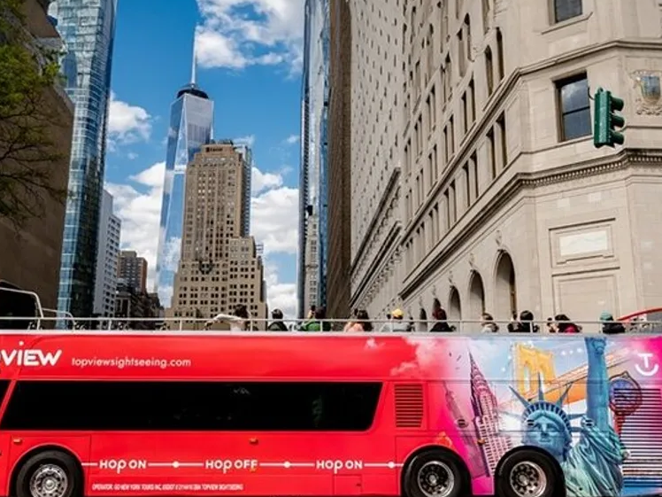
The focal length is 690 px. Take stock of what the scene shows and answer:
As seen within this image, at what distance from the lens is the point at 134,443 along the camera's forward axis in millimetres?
11621

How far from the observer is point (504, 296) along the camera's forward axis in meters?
27.0

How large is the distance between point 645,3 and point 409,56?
90.6 feet

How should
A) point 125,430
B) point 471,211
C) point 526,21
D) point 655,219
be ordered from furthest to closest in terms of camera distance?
point 471,211
point 526,21
point 655,219
point 125,430

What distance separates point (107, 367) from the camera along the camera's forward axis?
38.7 feet

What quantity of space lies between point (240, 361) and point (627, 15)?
18.8m

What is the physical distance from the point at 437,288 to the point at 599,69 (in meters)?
16.5

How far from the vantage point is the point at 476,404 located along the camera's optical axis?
40.7ft

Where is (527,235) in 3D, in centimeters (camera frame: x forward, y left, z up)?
(2398, -673, 45)

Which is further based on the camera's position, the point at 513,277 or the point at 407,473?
the point at 513,277

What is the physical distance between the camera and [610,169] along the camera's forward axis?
22713 mm

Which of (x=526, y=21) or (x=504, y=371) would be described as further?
(x=526, y=21)

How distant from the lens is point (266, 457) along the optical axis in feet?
38.5

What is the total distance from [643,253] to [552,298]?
3.14 metres

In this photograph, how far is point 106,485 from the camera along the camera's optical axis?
1145 centimetres

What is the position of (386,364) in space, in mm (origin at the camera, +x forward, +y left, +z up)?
(12347, -988, -2082)

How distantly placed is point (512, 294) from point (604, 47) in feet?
30.8

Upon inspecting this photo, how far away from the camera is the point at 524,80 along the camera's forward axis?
25.2 m

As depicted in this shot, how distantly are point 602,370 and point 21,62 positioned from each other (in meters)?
20.4

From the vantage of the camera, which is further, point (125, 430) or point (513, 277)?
point (513, 277)

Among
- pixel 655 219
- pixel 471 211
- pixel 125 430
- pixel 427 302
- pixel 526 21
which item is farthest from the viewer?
pixel 427 302

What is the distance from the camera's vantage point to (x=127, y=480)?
452 inches

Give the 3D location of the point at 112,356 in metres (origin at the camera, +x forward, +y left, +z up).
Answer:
(11.85, 3.83, -1.90)
